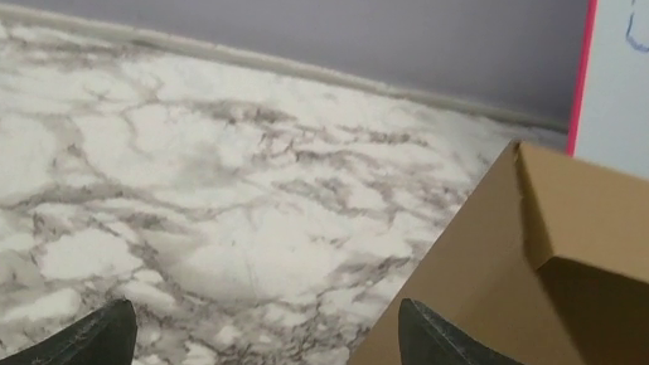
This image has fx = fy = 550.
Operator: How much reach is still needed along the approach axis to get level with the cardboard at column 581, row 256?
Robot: Approximately 34 millimeters.
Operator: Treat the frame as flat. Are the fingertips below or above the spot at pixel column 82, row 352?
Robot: Above.
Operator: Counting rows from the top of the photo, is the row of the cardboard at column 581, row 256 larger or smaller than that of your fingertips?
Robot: Smaller.
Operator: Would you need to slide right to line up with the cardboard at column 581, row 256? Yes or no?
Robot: yes
